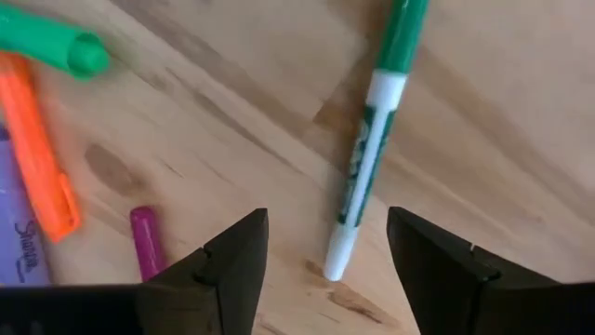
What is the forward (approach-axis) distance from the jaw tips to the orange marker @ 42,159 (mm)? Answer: It's 27 millimeters.
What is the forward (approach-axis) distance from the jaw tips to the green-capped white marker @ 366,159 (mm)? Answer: It's 8 millimeters.
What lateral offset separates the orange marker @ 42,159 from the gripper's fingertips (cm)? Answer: 12.4 centimeters left, roughly.
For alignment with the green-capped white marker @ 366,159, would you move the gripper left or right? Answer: Right, as far as I can tell.
